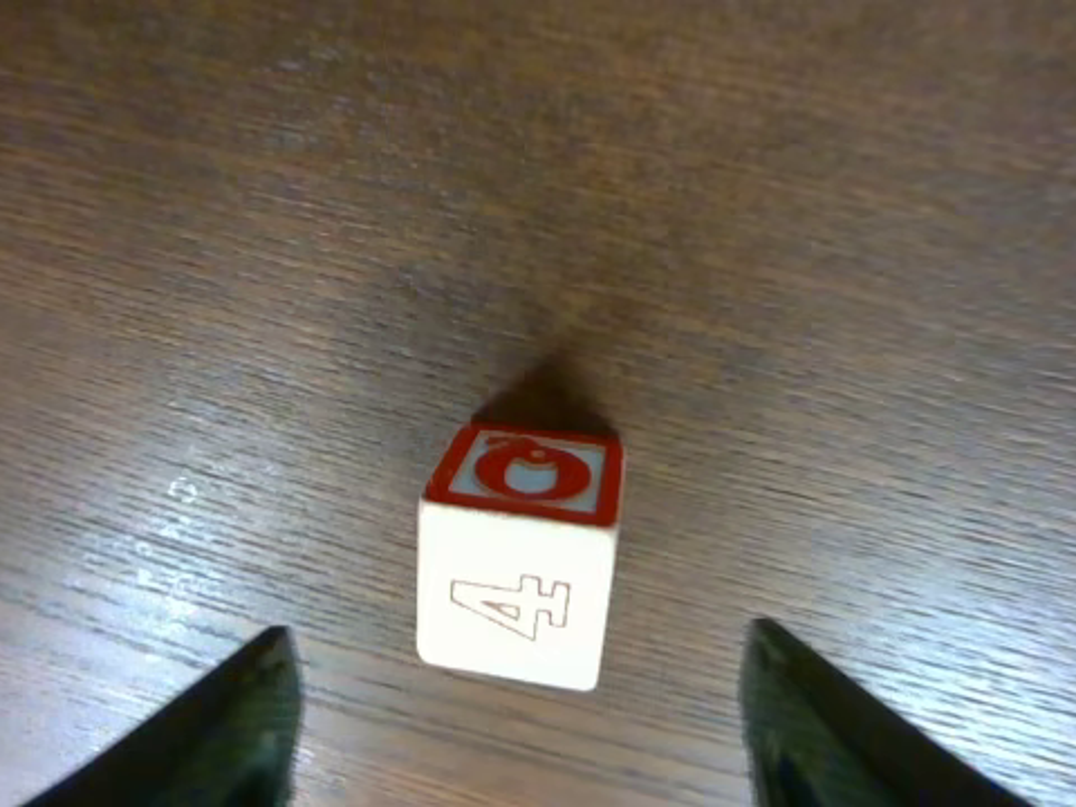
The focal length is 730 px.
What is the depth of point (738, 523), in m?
0.132
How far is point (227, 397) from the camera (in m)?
0.141
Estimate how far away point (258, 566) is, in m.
0.156
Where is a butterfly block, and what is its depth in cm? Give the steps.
Position in the image: (527, 485)
Edge pixels: (501, 676), (528, 431)
Apparent size = sqrt((528 - 501)^2 + (676 - 431)^2) = 246 px
True size ≈ 4.0 cm
Distance from the camera = focal length * true size / apparent size = 730 * 4.0 / 246 = 11.9 cm
